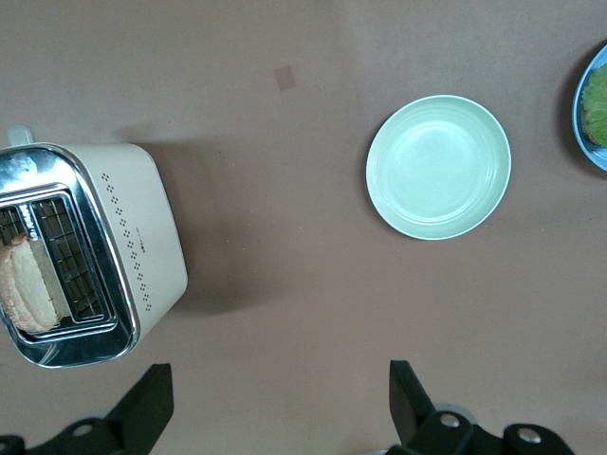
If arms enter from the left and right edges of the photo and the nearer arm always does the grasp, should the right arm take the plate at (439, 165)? yes
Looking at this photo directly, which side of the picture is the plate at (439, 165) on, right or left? right
